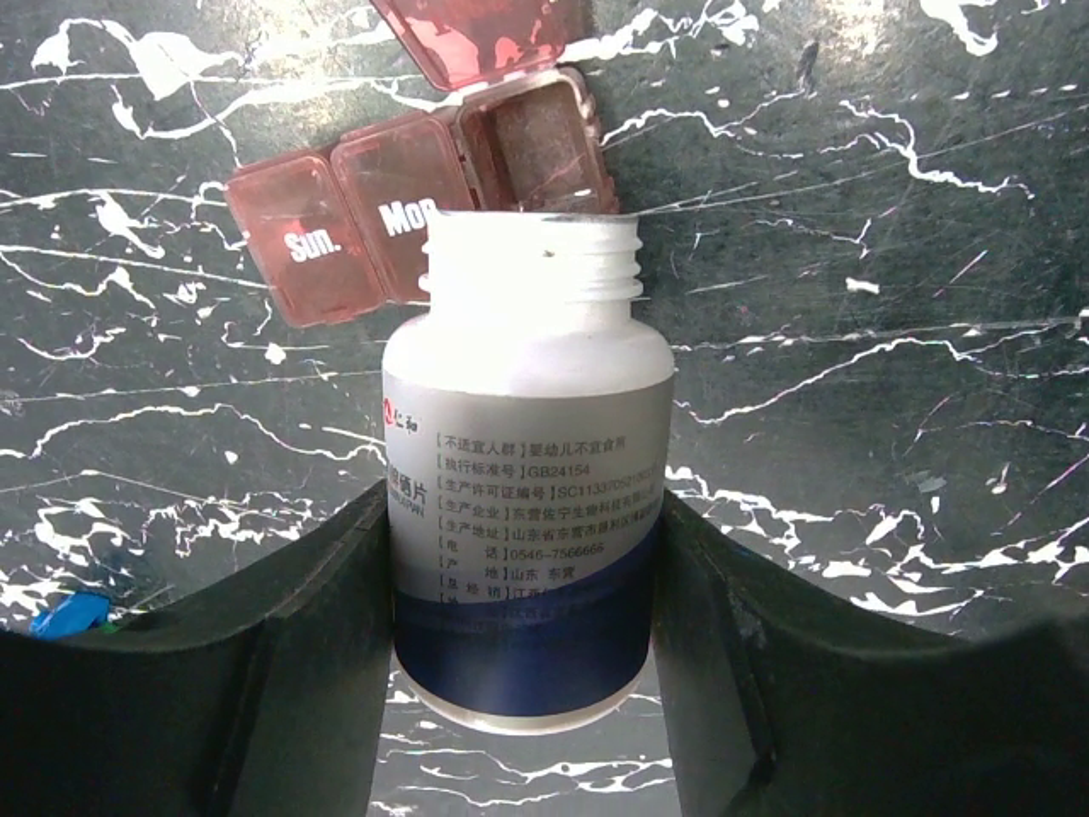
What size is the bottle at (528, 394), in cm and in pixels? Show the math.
Actual size: about 8.4 cm
Opposite edges: (528, 213), (528, 732)
Apparent size = 732 - 213 = 519 px
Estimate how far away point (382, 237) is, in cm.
15.4
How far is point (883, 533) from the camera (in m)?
0.208
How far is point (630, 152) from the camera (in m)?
0.158
